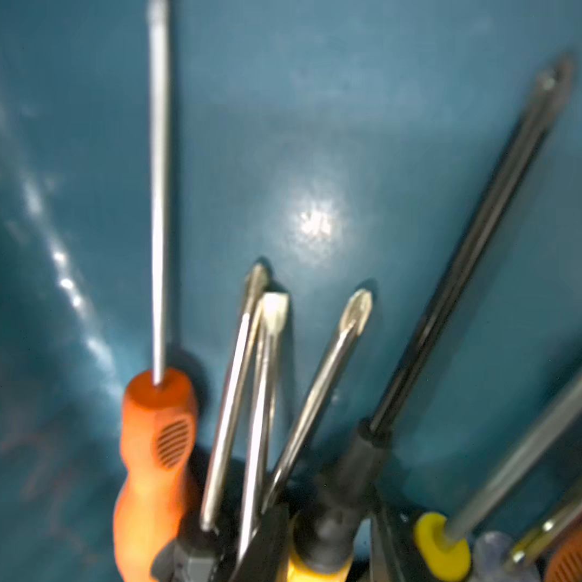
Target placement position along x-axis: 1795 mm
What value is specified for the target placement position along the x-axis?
The specified value is 1795 mm.
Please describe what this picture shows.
The picture shows several hand tools with metal shafts and handles of various colours, resting against a glossy blue surface.
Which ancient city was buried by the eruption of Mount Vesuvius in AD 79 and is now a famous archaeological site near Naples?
Pompeii
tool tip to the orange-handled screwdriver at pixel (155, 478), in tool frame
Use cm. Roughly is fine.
5 cm to the left, 1 cm up, 1 cm forward
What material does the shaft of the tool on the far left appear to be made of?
The shaft appears to be made of metal.
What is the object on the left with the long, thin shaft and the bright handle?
It is a screwdriver with an orange handle.
